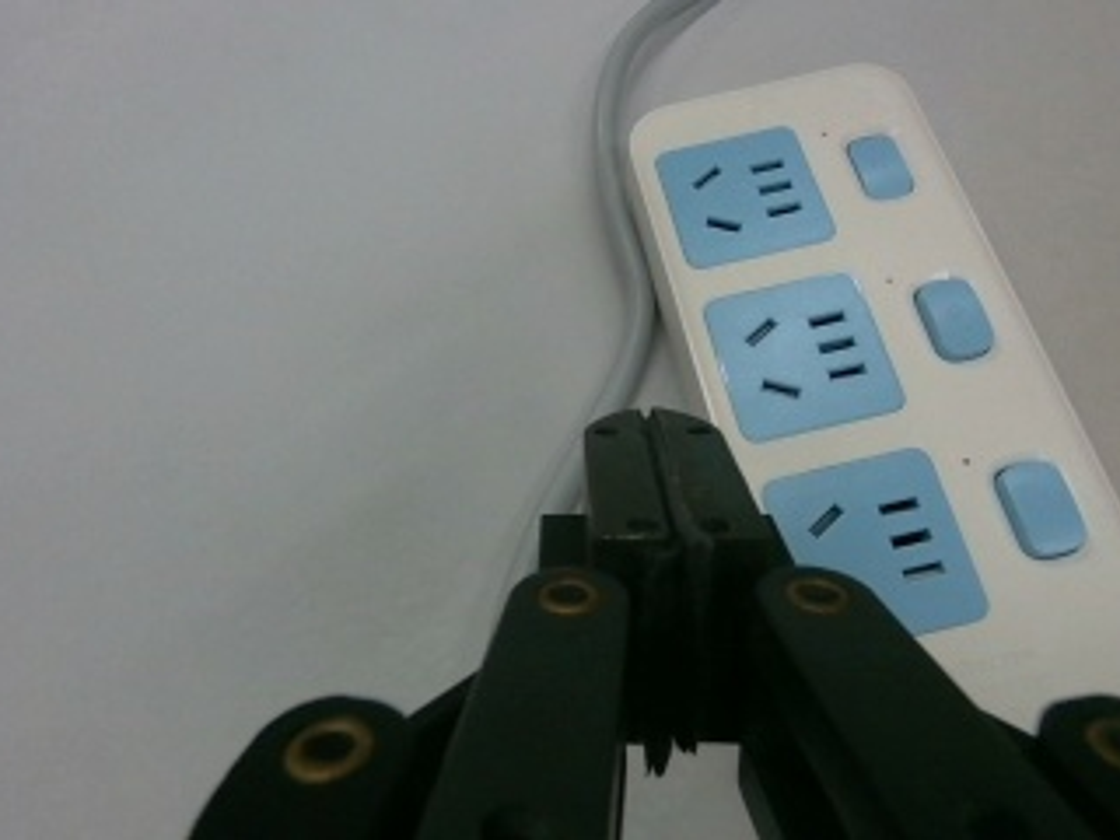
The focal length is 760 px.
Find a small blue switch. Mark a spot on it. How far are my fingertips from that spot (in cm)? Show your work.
Where the fingertips would meet: pixel (649, 470), depth ≈ 11.4 cm
Small blue switch: pixel (1034, 495), depth ≈ 14.5 cm
Forward = object depth - fingertip depth = 14.5 - 11.4 = 3.1 cm
Right of the fingertips ≈ 7.7 cm
Down from the fingertips ≈ 0.7 cm
Total distance = √(forward² + right² + down²) = √(3.1² + 7.7² + 0.7²) = 8.3 cm
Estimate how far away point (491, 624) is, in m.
0.173
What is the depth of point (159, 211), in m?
0.226
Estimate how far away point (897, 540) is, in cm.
14.6
